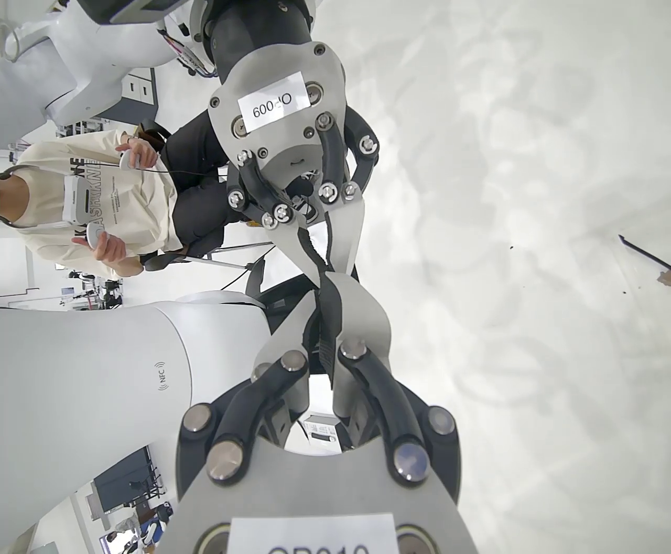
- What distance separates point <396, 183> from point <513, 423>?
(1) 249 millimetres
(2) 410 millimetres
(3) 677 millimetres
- (1) 249 millimetres
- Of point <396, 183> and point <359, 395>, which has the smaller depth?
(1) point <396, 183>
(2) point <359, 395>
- (2) point <359, 395>
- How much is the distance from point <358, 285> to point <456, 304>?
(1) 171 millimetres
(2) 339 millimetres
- (1) 171 millimetres
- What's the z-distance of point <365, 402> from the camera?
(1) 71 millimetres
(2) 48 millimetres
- (1) 71 millimetres
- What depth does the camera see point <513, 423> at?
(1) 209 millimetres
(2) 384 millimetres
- (1) 209 millimetres
